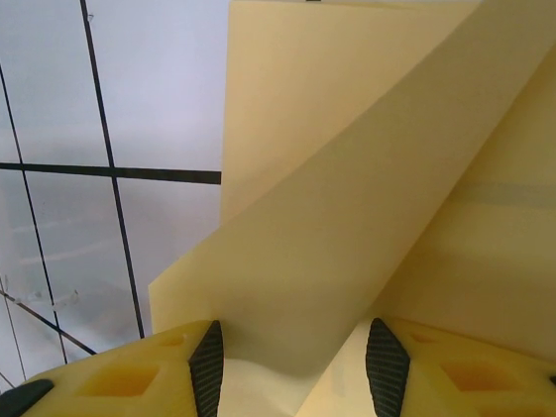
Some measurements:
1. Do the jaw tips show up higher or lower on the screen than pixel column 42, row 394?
higher
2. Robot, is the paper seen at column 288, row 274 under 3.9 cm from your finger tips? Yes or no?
yes
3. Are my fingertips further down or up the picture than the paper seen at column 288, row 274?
down
